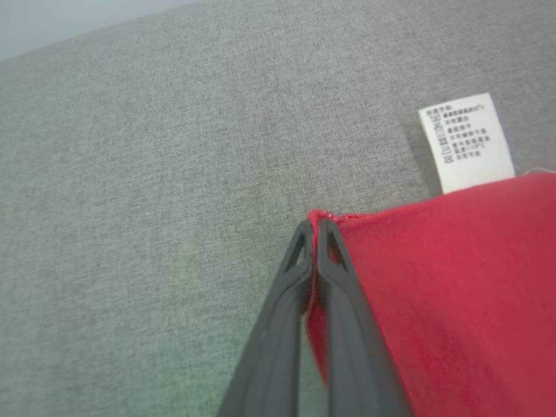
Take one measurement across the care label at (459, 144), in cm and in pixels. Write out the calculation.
Real size ≈ 2.9 cm
Endpoints: (432, 152), (503, 132)
Apparent size = √((503 - 432)² + (152 - 132)²) = 74 px
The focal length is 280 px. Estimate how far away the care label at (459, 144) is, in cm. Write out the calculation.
Depth = focal length × real size / apparent size = 280 × 2.9 / 74 = 11.0 cm
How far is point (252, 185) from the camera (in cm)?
11.1
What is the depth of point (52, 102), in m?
0.143
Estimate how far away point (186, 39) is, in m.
0.147
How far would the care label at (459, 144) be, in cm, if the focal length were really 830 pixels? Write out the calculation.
Depth = focal length × real size / apparent size = 830 × 2.9 / 74 = 32.5 cm
